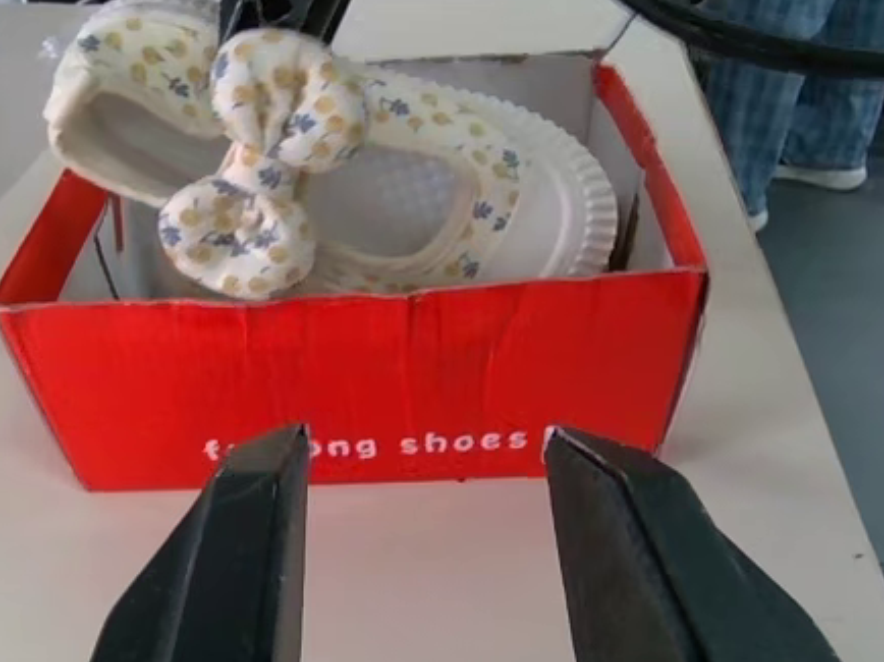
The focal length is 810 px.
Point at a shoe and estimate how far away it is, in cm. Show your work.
Location: (298, 168)
Edges: (287, 293), (366, 66)
Span in pixels = sqrt((366 - 287)**2 + (293 - 66)**2) = 240 px
Physical span ~ 6.2 cm
Depth = focal length * physical span / span in pixels = 810 * 6.2 / 240 = 20.9 cm
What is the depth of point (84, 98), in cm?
21.7
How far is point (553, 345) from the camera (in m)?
0.212
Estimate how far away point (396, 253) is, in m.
0.231
